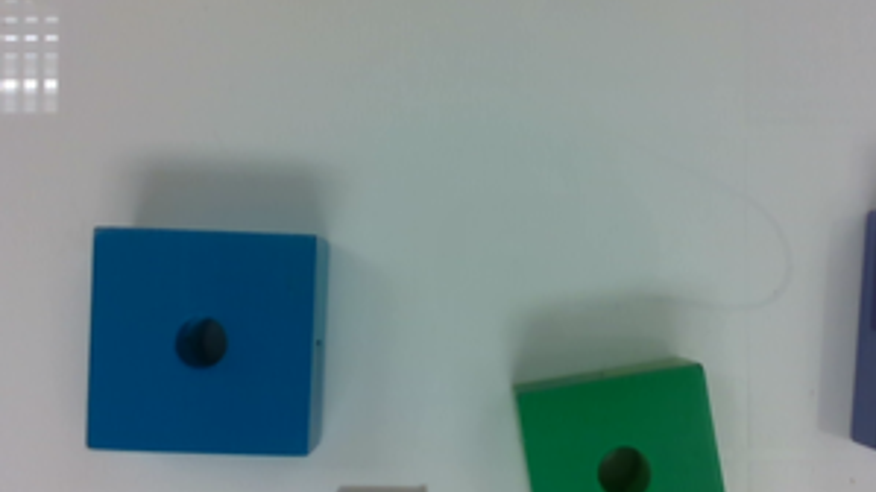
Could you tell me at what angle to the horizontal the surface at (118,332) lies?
1°
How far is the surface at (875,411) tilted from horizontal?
86°
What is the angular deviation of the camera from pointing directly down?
3°
